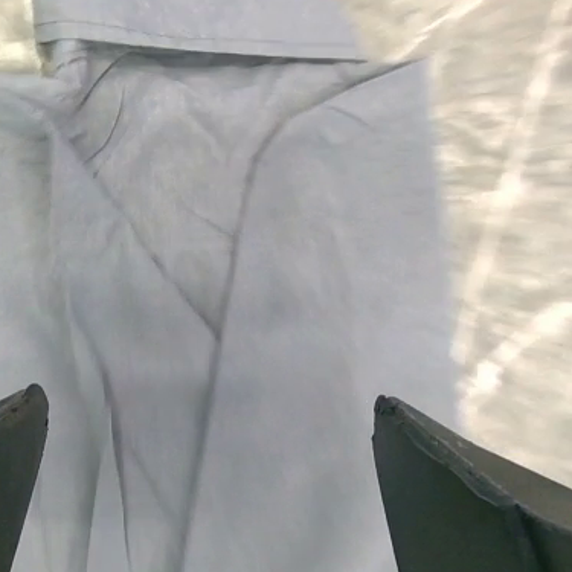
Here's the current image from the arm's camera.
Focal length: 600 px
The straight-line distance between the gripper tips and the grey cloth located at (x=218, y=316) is 159mm.
